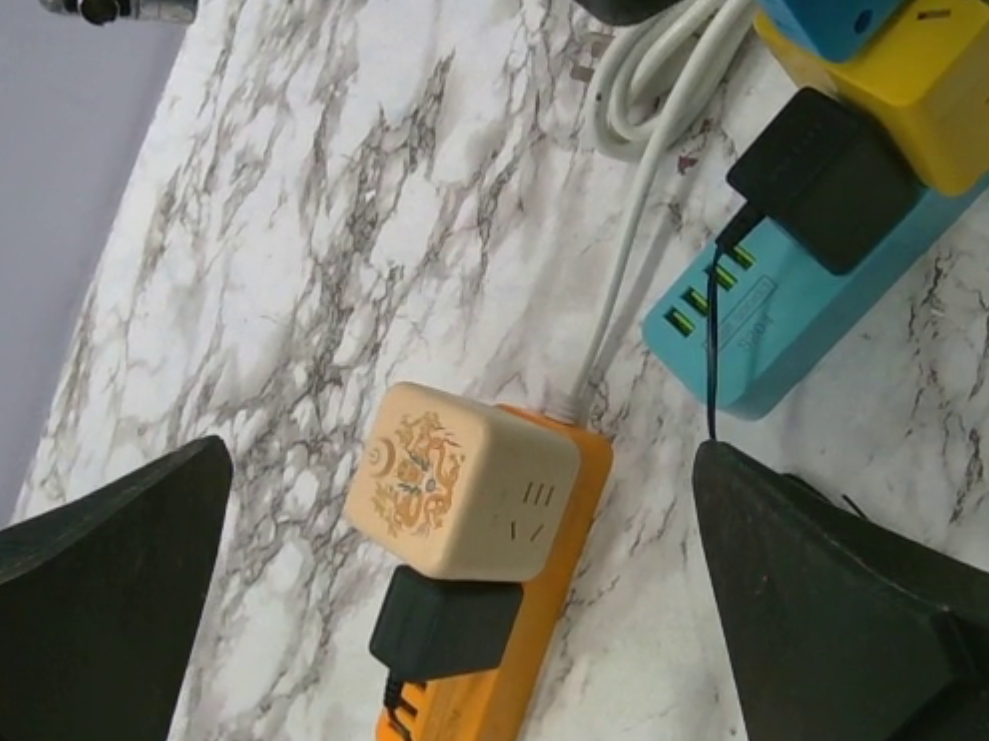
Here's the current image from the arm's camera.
If the column index for the teal power strip at (x=790, y=308) were accidentally copied from the cream cube socket, would it be too small or too large, with columns numbered left to right?

Too small.

From the camera's view, which of right or left makes the statement 'the cream cube socket lies to the ___ of the teal power strip at (x=790, y=308)' untrue?

Right.

If this photo were flipped horizontally, which side of the black adapter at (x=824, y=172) would the orange power strip at (x=464, y=722) appear on, left or right?

Right.

Which side of the black adapter, right or left in the image, would need padding to protect it from a sideways knock against the orange power strip at (x=464, y=722)?

Left.

Which of the teal power strip at (x=790, y=308) or the cream cube socket sits with a smaller gap to the image's lower border?

The cream cube socket.

